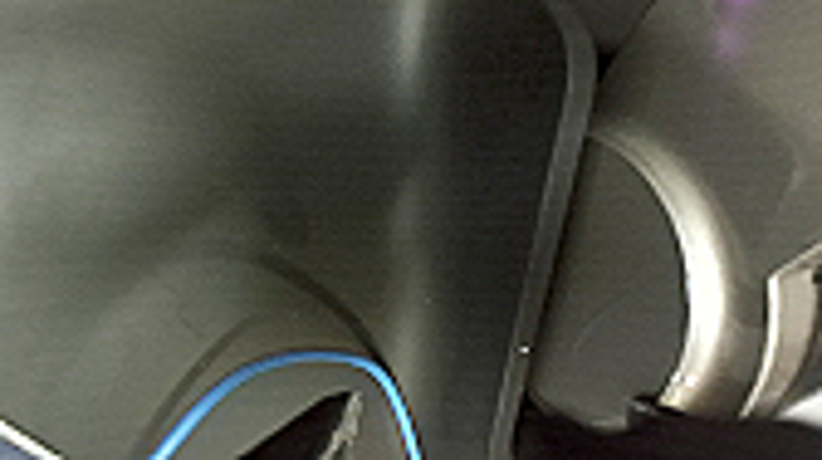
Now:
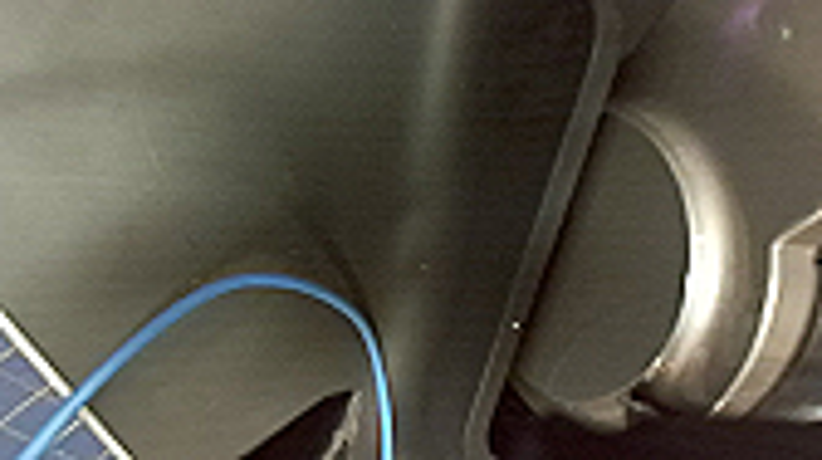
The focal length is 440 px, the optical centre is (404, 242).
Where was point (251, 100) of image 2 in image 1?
[224, 178]
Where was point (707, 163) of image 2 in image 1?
[694, 188]
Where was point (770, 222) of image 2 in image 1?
[765, 248]
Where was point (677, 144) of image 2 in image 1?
[661, 168]
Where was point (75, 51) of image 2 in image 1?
[35, 172]
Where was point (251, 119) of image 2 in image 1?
[228, 198]
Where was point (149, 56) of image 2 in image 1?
[111, 159]
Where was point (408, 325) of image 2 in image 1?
[419, 358]
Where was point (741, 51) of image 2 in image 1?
[716, 69]
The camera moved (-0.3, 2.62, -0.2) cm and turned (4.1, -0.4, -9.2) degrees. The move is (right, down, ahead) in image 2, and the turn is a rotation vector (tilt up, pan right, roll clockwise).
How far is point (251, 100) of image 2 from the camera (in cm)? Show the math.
In image 1: (224, 178)
Lens distortion: small
With the camera's turn undone = (224, 178) rotated by (-4.1, 0.4, 9.2) degrees = (239, 183)
Disparity in y = 183 − 100 = 83 px
Pixels from centre = 183 − 242 = -59 px
Depth = (focal length × move down − pixels from centre × move ahead) ÷ disparity = (440 × 2.62 − (-59) × (-0.2)) ÷ 83 = (1152.8 − 11.8) ÷ 83 = 1141 ÷ 83 = 13.7 cm
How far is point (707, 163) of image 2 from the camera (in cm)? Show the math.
In image 1: (694, 188)
Lens distortion: small
With the camera's turn undone = (694, 188) rotated by (-4.1, 0.4, 9.2) degrees = (700, 267)
Disparity in y = 267 − 163 = 104 px
Pixels from centre = 267 − 242 = 25 px
Depth = (focal length × move down − pixels from centre × move ahead) ÷ disparity = (440 × 2.62 − 25 × (-0.2)) ÷ 104 = (1152.8 − (-5)) ÷ 104 = 1157.8 ÷ 104 = 11.1 cm
